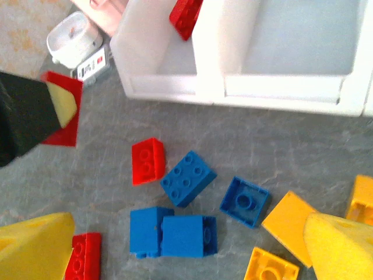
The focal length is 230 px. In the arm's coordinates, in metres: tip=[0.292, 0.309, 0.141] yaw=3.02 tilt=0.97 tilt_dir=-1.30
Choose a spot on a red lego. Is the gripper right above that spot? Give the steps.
Red lego: pixel (147, 160)
Where the gripper would land: (258, 230)
Error right in the image: about -0.108 m
Error up in the image: about 0.072 m
Image right, in the arm's axes = (cos(yaw), sin(yaw)) = (cos(3.02), sin(3.02)) = (-0.993, 0.121)
Image up, in the arm's axes = (-sin(yaw), cos(yaw)) = (-0.121, -0.993)
Move = error right * image right + error up * image up = -0.108 * (-0.993, 0.121) + 0.072 * (-0.121, -0.993) = (0.099, -0.085) m
New position = tip + move = (0.292, 0.309) + (0.099, -0.085) = (0.391, 0.224) m
Distance to move = sqrt(0.099^2 + (-0.085)^2) = 0.130 m
Lined up (within 0.02 m)? 0.130 >= 0.02, so no
